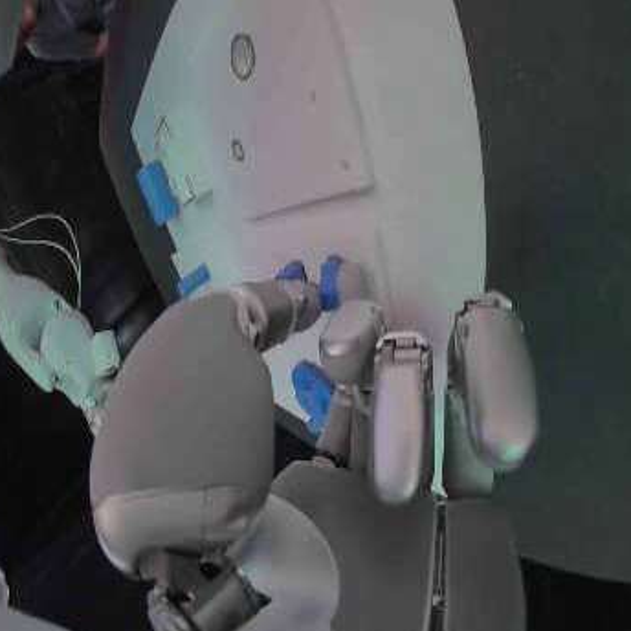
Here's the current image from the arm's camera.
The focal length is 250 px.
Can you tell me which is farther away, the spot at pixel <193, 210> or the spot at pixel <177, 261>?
spot at pixel <177, 261>
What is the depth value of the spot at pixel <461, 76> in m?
0.07
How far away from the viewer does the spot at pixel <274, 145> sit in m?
0.13
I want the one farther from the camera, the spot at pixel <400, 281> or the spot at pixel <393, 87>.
spot at pixel <400, 281>
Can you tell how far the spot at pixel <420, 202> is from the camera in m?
0.10
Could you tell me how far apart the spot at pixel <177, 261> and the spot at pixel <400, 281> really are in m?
0.33
